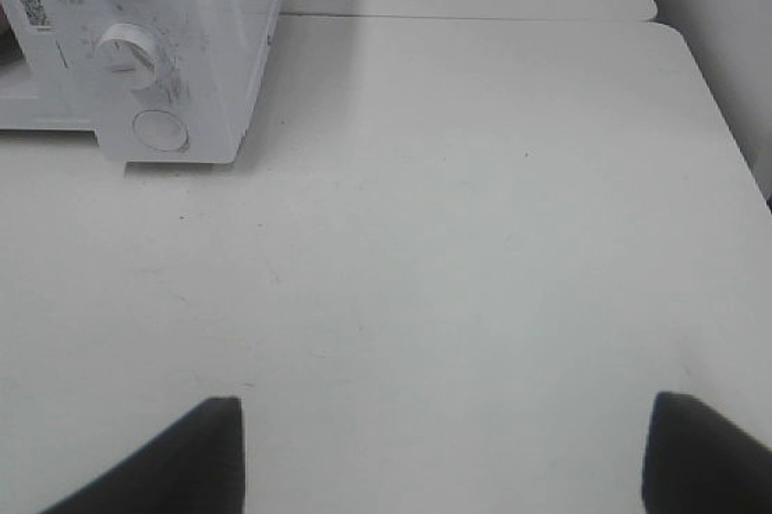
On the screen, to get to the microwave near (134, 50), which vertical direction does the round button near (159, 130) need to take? up
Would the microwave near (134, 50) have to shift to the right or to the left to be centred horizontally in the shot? right
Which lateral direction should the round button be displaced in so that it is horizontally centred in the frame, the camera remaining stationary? right
